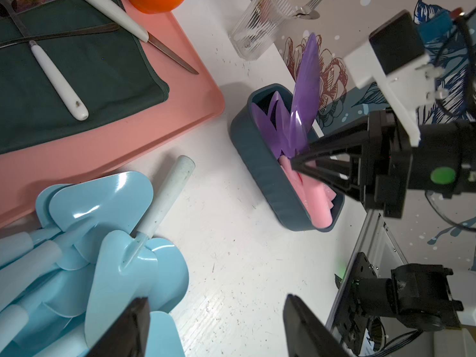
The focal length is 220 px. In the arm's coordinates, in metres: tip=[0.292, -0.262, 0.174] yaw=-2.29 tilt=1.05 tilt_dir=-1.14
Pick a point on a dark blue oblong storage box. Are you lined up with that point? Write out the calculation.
Dark blue oblong storage box: at (267, 173)
Spot straight below the gripper: (125, 299)
Offset right in the image ≈ 0.177 m
Offset up in the image ≈ 0.165 m
Image right, in the arm's axes = (cos(yaw), sin(yaw)) = (cos(-2.29), sin(-2.29)) = (-0.659, -0.752)
Image up, in the arm's axes = (-sin(yaw), cos(yaw)) = (0.752, -0.659)
Move = offset right · image right + offset up · image up = 0.177 · (-0.659, -0.752) + 0.165 · (0.752, -0.659) = (0.007, -0.242) m
Goal = tip + move = (0.292, -0.262) + (0.007, -0.242) = (0.299, -0.504) m
Length of the move = √(0.007² + (-0.242)²) = 0.242 m
Lined up (within 0.02 m)? 0.242 ≥ 0.02, so no
